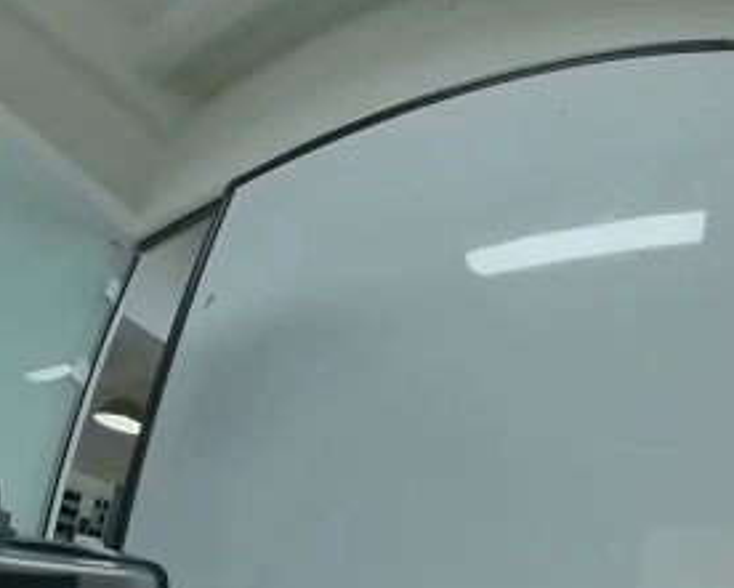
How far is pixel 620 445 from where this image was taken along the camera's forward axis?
0.162 meters

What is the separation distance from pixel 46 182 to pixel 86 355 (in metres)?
0.676

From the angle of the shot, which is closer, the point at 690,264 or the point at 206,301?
the point at 690,264

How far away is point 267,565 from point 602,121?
402 mm

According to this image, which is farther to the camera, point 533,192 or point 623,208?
point 533,192

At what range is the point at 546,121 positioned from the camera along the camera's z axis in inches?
12.82

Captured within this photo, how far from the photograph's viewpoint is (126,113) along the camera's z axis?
1917mm

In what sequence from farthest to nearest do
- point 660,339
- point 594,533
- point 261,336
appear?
point 261,336 → point 660,339 → point 594,533

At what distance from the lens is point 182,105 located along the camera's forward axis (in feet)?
7.273

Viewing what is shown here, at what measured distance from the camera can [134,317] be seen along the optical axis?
170.0 cm

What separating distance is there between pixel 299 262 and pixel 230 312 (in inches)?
3.23

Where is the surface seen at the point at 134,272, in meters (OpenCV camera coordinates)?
(-0.952, -0.134, 1.566)

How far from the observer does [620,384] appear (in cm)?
18.0

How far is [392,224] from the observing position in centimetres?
33.2

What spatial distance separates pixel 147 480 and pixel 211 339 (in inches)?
5.69

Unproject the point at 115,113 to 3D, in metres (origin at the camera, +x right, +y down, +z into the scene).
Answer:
(-1.204, -0.978, 1.857)

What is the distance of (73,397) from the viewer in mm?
1217

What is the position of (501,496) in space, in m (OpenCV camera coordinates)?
(0.068, 0.094, 0.172)

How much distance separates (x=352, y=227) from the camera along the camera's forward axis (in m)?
0.354

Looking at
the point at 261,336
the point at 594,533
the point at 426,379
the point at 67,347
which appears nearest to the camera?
the point at 594,533

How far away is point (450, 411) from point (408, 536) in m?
0.073

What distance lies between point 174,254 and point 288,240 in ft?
4.993

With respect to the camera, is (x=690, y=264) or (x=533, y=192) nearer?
(x=690, y=264)
